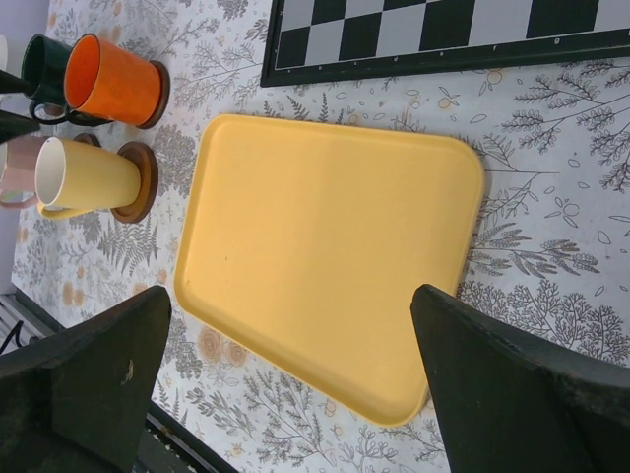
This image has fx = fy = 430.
Jaw opening for the cup at (88, 179)? I need it in meters. About 0.082 metres.
Hey, which is nearer the camera, the yellow tray at (334, 207) or the cup at (88, 179)? The yellow tray.
please estimate depth for the coaster at (137, 152)
I need it in meters. About 0.560 metres.
